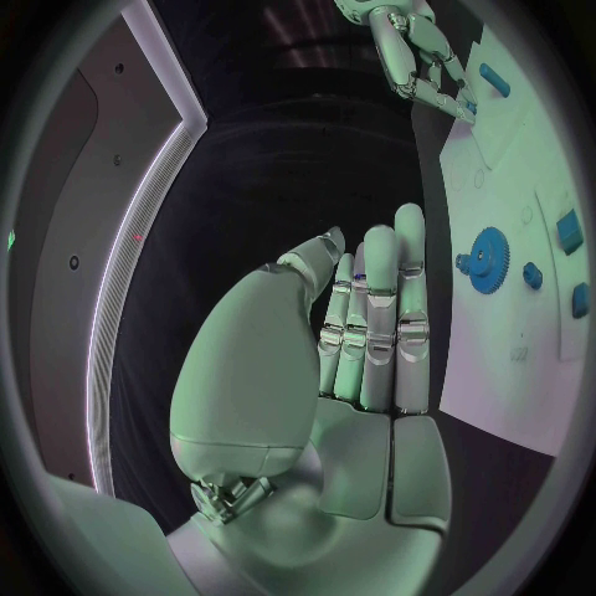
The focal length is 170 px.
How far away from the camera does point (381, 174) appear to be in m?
0.570

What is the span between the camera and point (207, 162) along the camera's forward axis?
93.8cm

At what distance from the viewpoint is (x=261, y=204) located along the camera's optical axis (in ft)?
2.263

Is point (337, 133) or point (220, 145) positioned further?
point (220, 145)

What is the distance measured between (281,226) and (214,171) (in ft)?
2.208

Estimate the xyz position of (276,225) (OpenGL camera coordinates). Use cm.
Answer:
(-9.4, 23.0, -64.2)

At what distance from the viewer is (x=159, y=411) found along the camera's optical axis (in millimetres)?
587

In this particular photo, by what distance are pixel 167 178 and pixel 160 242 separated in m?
0.497

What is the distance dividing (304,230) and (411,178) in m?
0.482

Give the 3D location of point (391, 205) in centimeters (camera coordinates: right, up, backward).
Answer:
(33.8, 27.3, -53.4)

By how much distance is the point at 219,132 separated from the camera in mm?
1023

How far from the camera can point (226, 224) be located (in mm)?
725

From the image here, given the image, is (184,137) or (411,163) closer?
(411,163)

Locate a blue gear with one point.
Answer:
[487,261]

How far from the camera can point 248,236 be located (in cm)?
66.7

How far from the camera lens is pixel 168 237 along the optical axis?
0.867 metres

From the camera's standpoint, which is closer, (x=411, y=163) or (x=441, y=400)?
(x=441, y=400)

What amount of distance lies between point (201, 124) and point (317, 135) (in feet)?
3.857
